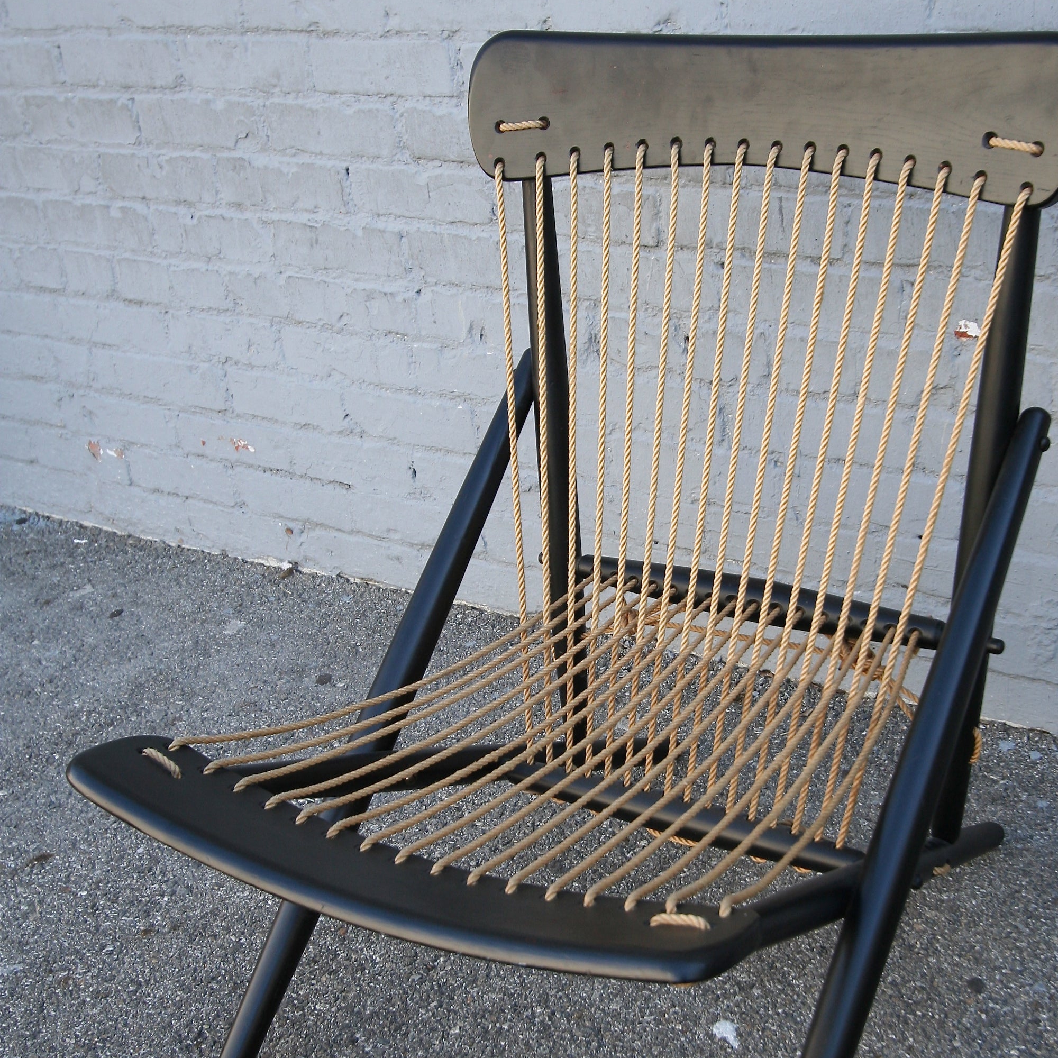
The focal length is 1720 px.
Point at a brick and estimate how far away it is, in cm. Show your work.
Pixel: (312, 1)
Endpoints: (242, 1), (383, 3)
Apparent size = sqrt((383 - 242)^2 + (3 - 1)^2) = 141 px
Actual size ≈ 16.3 cm
Distance = focal length * actual size / apparent size = 1720 * 16.3 / 141 = 198.8 cm
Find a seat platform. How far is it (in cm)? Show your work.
Pixel: (434, 893)
Endpoints: (68, 780), (989, 849)
Apparent size = sqrt((989 - 68)^2 + (849 - 780)^2) = 924 px
Actual size ≈ 66.0 cm
Distance = focal length * actual size / apparent size = 1720 * 66.0 / 924 = 122.9 cm
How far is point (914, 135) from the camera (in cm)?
141.6
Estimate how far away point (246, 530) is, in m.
2.526
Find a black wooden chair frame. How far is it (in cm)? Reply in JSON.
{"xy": [957, 641], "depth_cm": 133.1}
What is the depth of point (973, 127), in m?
1.382
